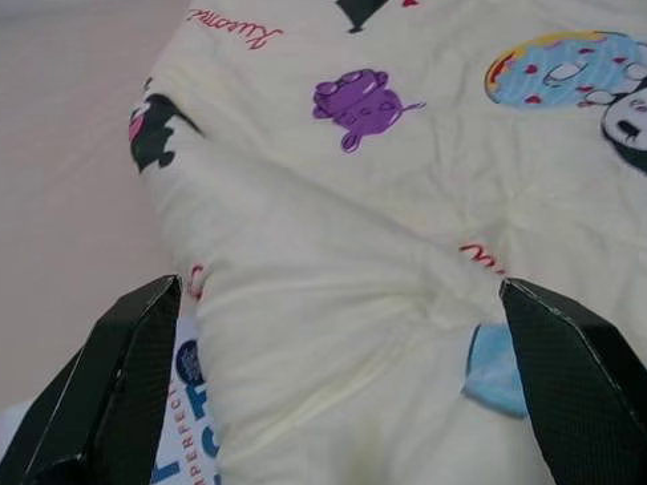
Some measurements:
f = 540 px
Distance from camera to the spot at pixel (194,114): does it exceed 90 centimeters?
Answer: no
